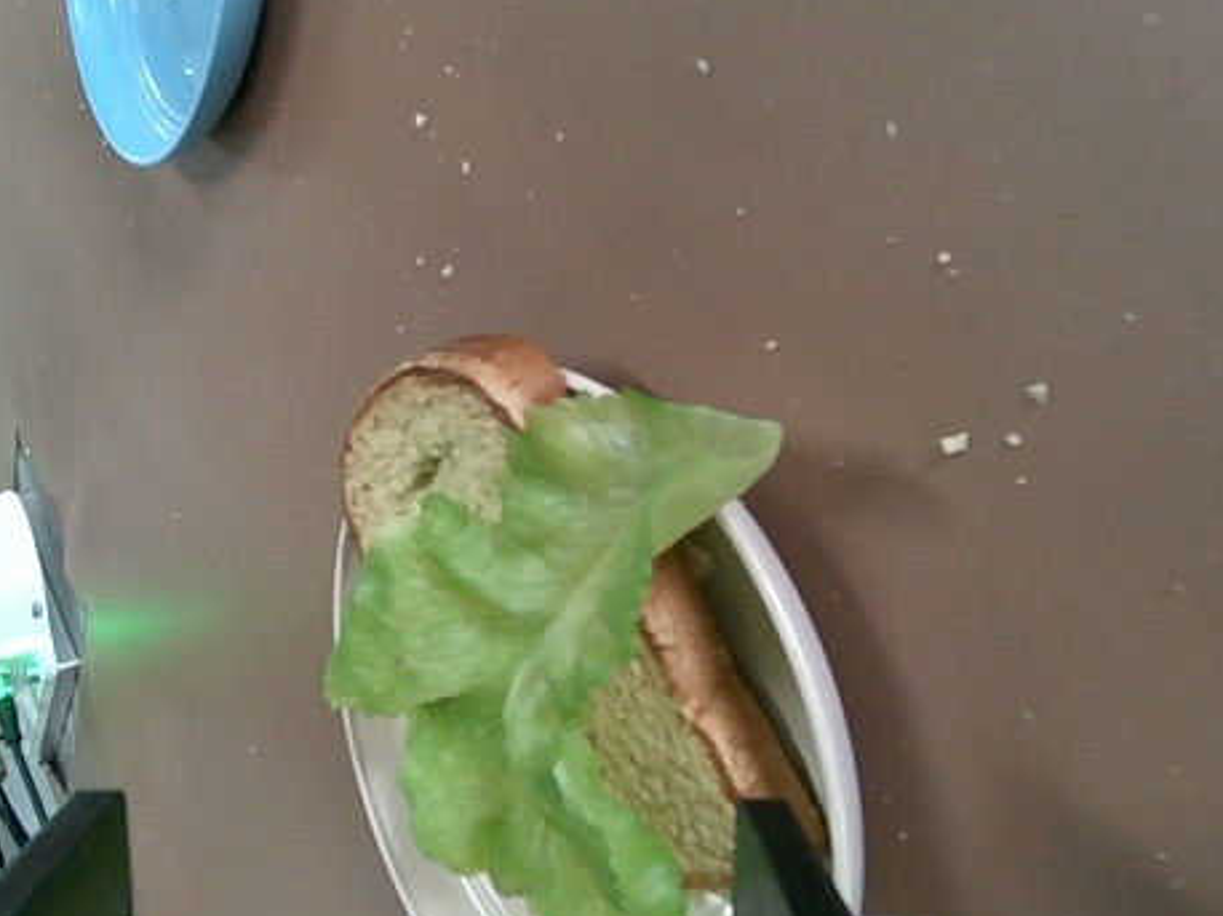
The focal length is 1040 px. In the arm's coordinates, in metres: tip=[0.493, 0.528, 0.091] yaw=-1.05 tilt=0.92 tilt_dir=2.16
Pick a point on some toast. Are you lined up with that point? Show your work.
Toast: at (687, 695)
Going straight down, the gripper lands at: (783, 682)
Offset right in the picture ~ -0.013 m
Offset up in the picture ~ -0.003 m
Picture right, in the arm's axes = (cos(yaw), sin(yaw)) = (cos(-1.05), sin(-1.05)) = (0.498, -0.867)
Picture up, in the arm's axes = (-sin(yaw), cos(yaw)) = (0.867, 0.498)
Move = offset right * picture right + offset up * picture up = -0.013 * (0.498, -0.867) + (-0.003) * (0.867, 0.498) = (-0.009, 0.010) m
New position = tip + move = (0.493, 0.528) + (-0.009, 0.010) = (0.484, 0.538) m
Distance to move = sqrt((-0.009)**2 + 0.010**2) = 0.013 m
Lined up (within 0.02 m)? 0.013 < 0.02, so yes
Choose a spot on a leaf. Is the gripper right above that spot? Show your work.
Leaf: at (535, 647)
Going straight down, the gripper lands at: (783, 682)
Offset right in the picture ~ -0.041 m
Offset up in the picture ~ 0.004 m
Picture right, in the arm's axes = (cos(yaw), sin(yaw)) = (cos(-1.05), sin(-1.05)) = (0.498, -0.867)
Picture up, in the arm's axes = (-sin(yaw), cos(yaw)) = (0.867, 0.498)
Move = offset right * picture right + offset up * picture up = -0.041 * (0.498, -0.867) + 0.004 * (0.867, 0.498) = (-0.017, 0.038) m
New position = tip + move = (0.493, 0.528) + (-0.017, 0.038) = (0.476, 0.566) m
Distance to move = sqrt((-0.017)**2 + 0.038**2) = 0.042 m
Lined up (within 0.02 m)? 0.042 >= 0.02, so no
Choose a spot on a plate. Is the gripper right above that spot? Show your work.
Plate: at (802, 647)
Going straight down, the gripper lands at: (783, 682)
Offset right in the picture ~ 0.014 m
Offset up in the picture ~ 0.015 m
Picture right, in the arm's axes = (cos(yaw), sin(yaw)) = (cos(-1.05), sin(-1.05)) = (0.498, -0.867)
Picture up, in the arm's axes = (-sin(yaw), cos(yaw)) = (0.867, 0.498)
Move = offset right * picture right + offset up * picture up = 0.014 * (0.498, -0.867) + 0.015 * (0.867, 0.498) = (0.020, -0.005) m
New position = tip + move = (0.493, 0.528) + (0.020, -0.005) = (0.513, 0.523) m
Distance to move = sqrt(0.020**2 + (-0.005)**2) = 0.021 m
Lined up (within 0.02 m)? 0.021 >= 0.02, so no
